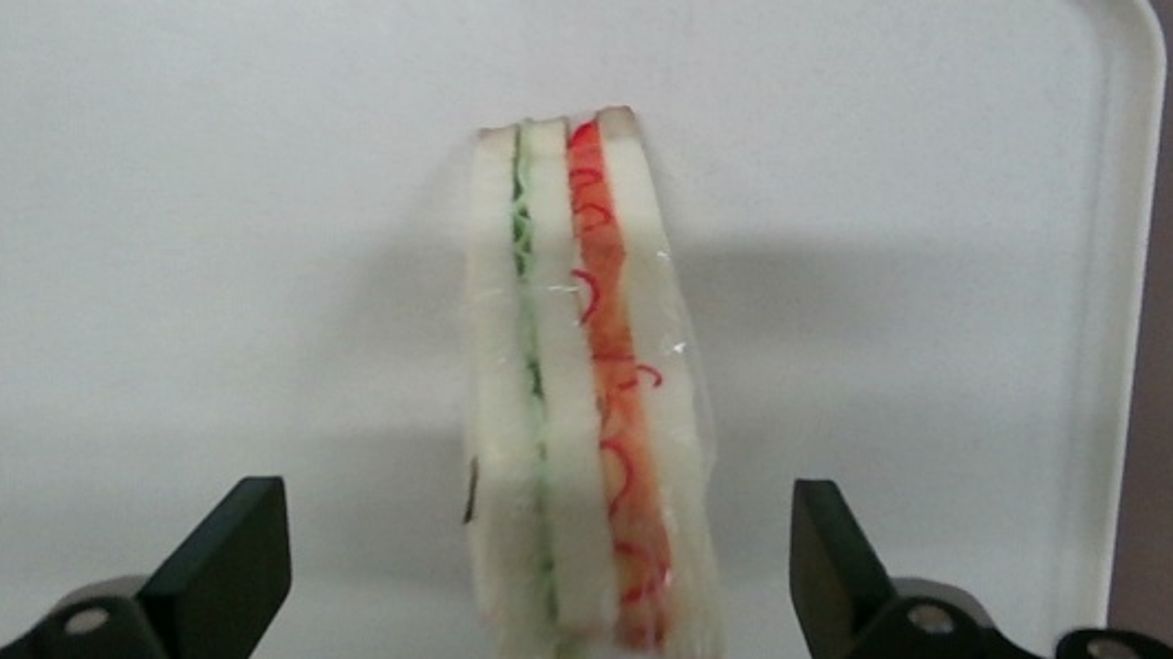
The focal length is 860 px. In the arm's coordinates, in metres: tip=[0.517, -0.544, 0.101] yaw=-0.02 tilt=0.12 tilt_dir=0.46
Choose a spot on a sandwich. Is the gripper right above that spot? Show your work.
Sandwich: pixel (585, 417)
Spot straight below the gripper: (545, 475)
Offset right in the image ≈ 0.009 m
Offset up in the image ≈ 0.009 m
Image right, in the arm's axes = (cos(yaw), sin(yaw)) = (cos(-0.02), sin(-0.02)) = (1.000, -0.020)
Image up, in the arm's axes = (-sin(yaw), cos(yaw)) = (0.020, 1.000)
Move = offset right × image right + offset up × image up = 0.009 × (1.000, -0.020) + 0.009 × (0.020, 1.000) = (0.009, 0.009) m
Target = tip + move = (0.517, -0.544) + (0.009, 0.009) = (0.526, -0.535) m
Distance to move = √(0.009² + 0.009²) = 0.013 m
Lined up (within 0.02 m)? 0.013 < 0.02, so yes
